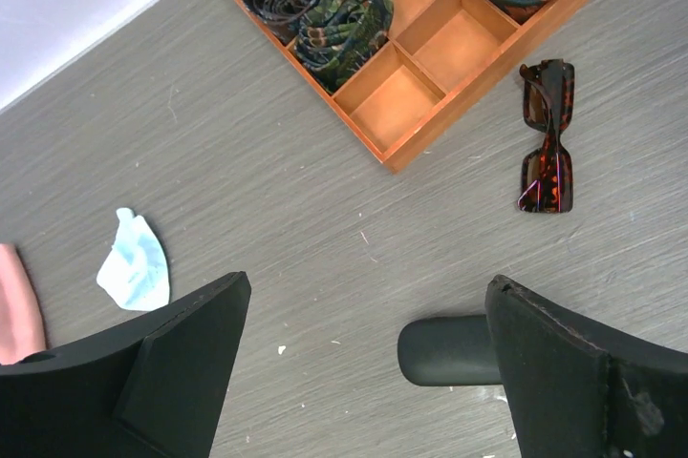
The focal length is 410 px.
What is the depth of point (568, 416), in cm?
8.8
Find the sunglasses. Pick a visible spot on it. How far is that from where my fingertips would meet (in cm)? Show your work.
Where the fingertips would meet: pixel (363, 284), depth ≈ 14.9 cm
Sunglasses: pixel (548, 138), depth ≈ 37.9 cm
Forward = object depth − fingertip depth = 37.9 − 14.9 = 23.0 cm
Right of the fingertips ≈ 16.5 cm
Down from the fingertips ≈ -10.6 cm
Total distance = √(forward² + right² + down²) = √(23.0² + 16.5² + (-10.6)²) = 30.2 cm
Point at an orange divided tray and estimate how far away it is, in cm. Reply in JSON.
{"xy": [449, 114], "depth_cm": 40.2}
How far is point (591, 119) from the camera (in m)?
0.383
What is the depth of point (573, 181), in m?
0.381
